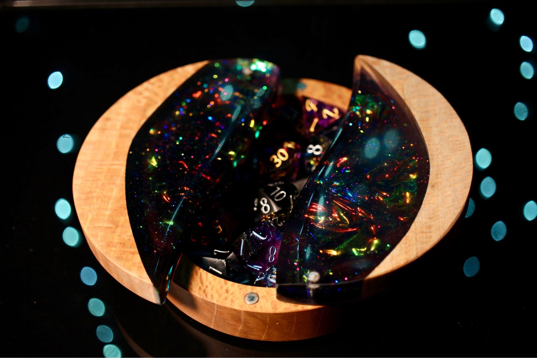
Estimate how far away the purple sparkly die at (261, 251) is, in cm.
59.1
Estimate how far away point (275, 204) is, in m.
0.61
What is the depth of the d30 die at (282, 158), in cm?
64.2
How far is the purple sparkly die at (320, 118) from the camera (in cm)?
66.2
